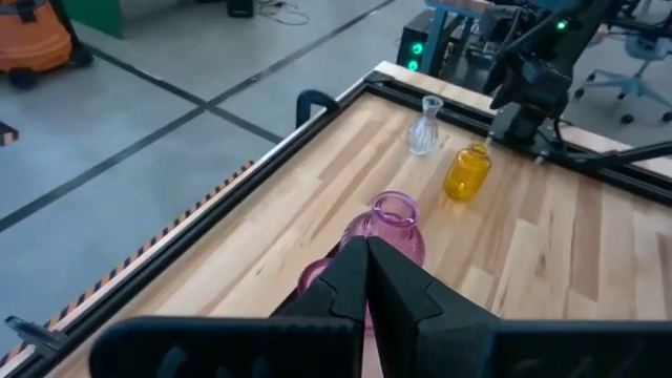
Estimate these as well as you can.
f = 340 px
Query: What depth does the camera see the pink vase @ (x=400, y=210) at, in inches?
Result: That's 8.7 in.
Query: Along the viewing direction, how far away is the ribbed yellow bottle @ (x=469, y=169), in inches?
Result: I'd say 22.4 in.
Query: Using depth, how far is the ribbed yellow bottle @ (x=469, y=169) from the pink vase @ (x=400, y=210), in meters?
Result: Somewhere around 0.396 m.
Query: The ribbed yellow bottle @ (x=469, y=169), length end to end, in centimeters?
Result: Around 10.4 cm, longest side.
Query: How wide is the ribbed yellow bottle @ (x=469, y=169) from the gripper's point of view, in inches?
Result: Around 2.4 in, I'd say.
